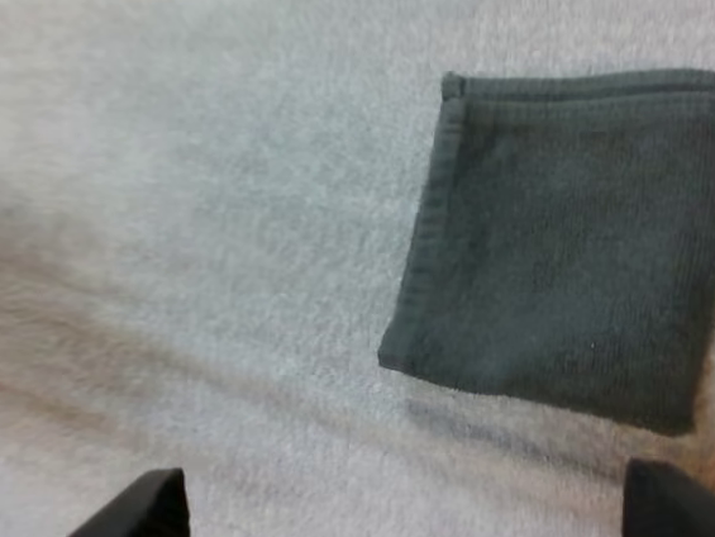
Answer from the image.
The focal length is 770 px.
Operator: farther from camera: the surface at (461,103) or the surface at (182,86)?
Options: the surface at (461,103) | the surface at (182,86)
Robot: the surface at (182,86)
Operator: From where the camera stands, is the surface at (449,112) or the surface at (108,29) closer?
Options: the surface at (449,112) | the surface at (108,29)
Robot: the surface at (449,112)
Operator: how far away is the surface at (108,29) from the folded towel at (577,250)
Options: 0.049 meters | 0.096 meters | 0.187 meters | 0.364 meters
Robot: 0.364 meters
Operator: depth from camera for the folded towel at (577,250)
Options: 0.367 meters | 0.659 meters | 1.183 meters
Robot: 0.367 meters
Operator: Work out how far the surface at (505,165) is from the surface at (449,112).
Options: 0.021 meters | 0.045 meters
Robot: 0.045 meters
